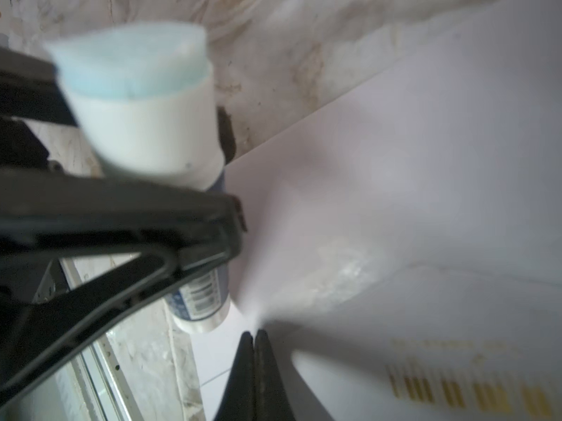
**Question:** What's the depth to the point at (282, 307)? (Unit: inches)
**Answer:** 3.7 inches

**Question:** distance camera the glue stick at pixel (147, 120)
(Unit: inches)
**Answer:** 1.3 inches

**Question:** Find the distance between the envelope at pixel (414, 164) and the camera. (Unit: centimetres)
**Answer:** 7.2 centimetres

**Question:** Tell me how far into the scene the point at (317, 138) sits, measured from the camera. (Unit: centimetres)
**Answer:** 8.5 centimetres

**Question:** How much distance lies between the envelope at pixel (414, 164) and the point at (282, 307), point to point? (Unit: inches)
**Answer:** 2.6 inches

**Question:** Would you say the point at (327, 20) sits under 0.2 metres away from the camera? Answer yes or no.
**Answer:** yes

